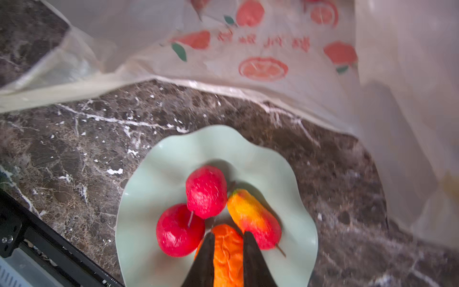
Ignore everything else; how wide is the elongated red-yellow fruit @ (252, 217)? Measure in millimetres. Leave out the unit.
37
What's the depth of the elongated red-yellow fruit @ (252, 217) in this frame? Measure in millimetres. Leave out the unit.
190
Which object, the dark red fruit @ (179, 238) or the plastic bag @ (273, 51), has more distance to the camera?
plastic bag
